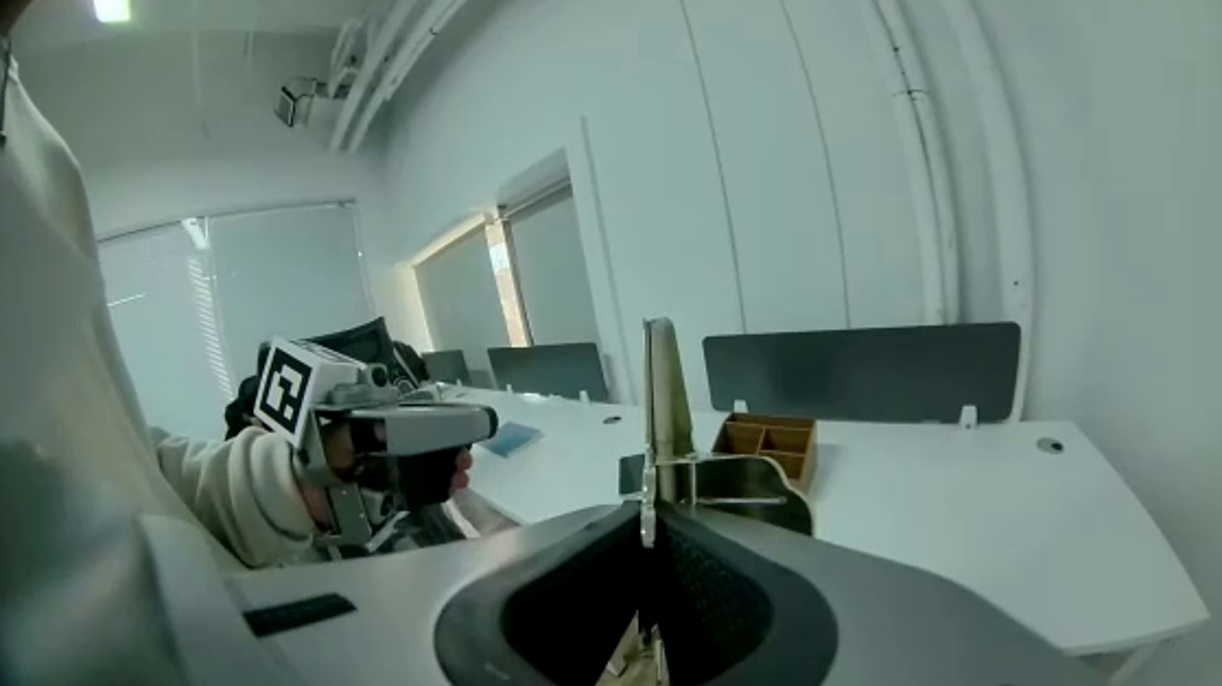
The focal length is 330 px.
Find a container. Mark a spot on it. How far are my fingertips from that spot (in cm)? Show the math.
Where the fingertips would meet: at (619, 492), depth ≈ 10.7 cm
Container: at (772, 438), depth ≈ 64.4 cm
Forward = object depth - fingertip depth = 64.4 - 10.7 = 53.7 cm
Right of the fingertips ≈ 28.3 cm
Down from the fingertips ≈ 15.7 cm
Total distance = sqrt(forward^2 + right^2 + down^2) = sqrt(53.7^2 + 28.3^2 + 15.7^2) = 62.7 cm
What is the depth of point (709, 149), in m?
0.907
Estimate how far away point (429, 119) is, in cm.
169.1
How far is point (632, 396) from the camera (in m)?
1.273
